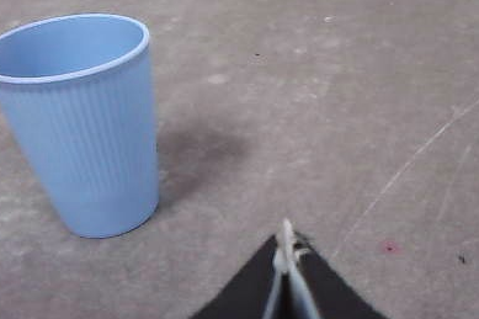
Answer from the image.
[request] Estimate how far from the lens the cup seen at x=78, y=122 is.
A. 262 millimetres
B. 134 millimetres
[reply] A
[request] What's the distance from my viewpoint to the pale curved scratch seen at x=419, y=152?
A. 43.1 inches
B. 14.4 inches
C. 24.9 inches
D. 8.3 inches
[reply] B
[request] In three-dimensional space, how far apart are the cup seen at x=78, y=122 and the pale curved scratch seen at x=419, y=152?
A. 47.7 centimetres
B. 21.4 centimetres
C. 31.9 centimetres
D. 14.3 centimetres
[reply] B
